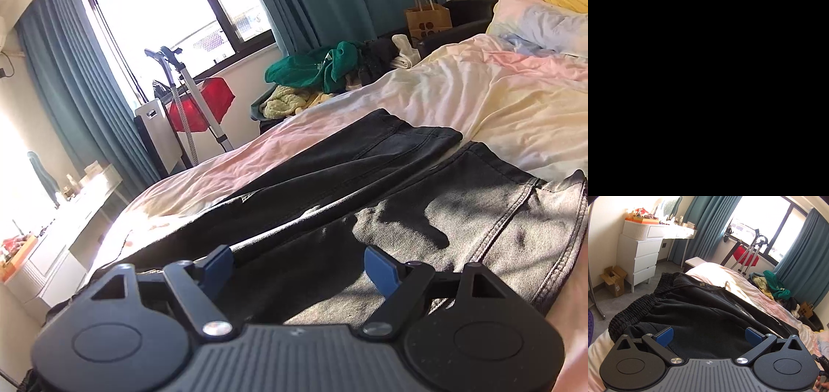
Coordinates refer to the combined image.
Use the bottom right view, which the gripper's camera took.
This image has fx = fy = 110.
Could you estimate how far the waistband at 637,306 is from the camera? 24.8 cm.
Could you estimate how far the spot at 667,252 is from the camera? 198.1 cm.
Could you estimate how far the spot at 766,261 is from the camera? 174.9 cm.
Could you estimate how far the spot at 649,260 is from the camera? 109.9 cm.
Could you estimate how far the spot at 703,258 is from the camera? 195.8 cm.
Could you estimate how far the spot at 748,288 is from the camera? 78.4 cm.
